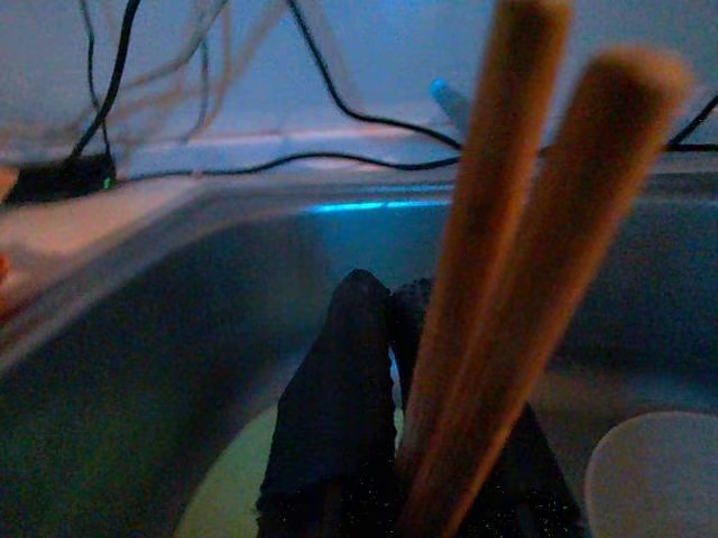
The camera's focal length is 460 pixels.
Comparing the wooden chopsticks seen at (x=526, y=224) and the spot at (x=233, y=193), the smaller distance from the camera belongs to the wooden chopsticks seen at (x=526, y=224).
The vector from the wooden chopsticks seen at (x=526, y=224) to the spot at (x=47, y=454) has a length of 26.5 centimetres.
Between the spot at (x=39, y=122) and the spot at (x=310, y=378), the one lying at greater depth is the spot at (x=39, y=122).
